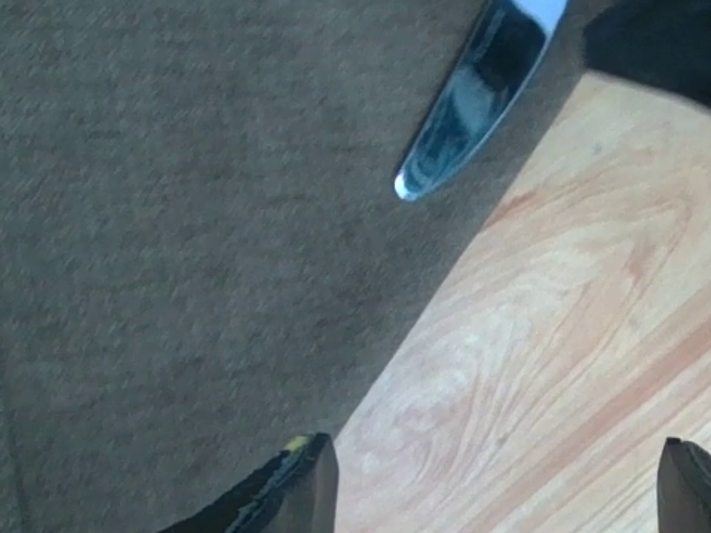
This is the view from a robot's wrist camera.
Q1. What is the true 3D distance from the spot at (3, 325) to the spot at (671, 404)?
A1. approx 196 mm

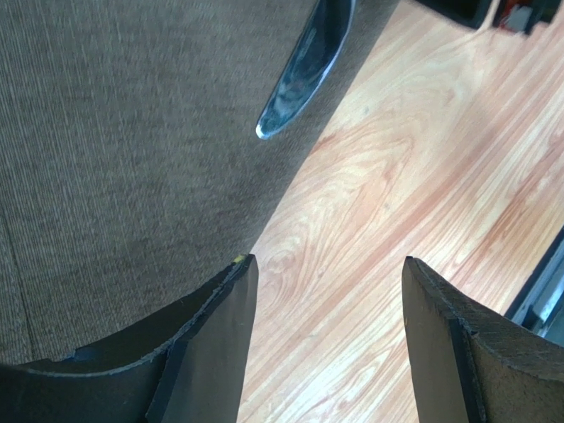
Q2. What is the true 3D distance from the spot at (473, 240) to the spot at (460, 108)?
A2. approx 90 mm

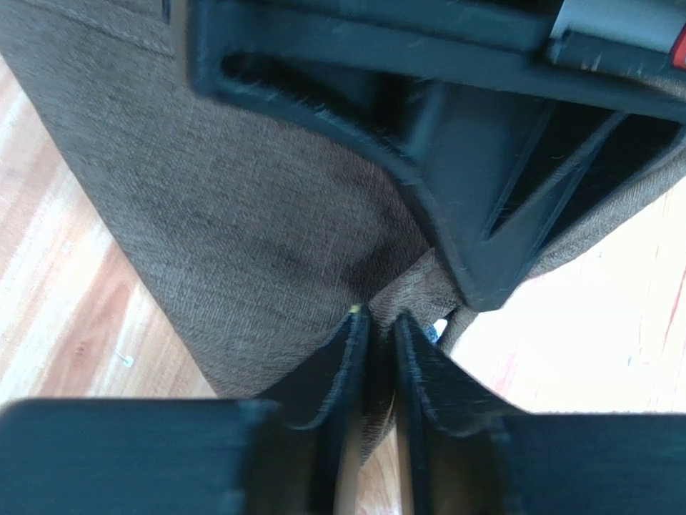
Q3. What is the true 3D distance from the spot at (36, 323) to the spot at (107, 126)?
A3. approx 71 mm

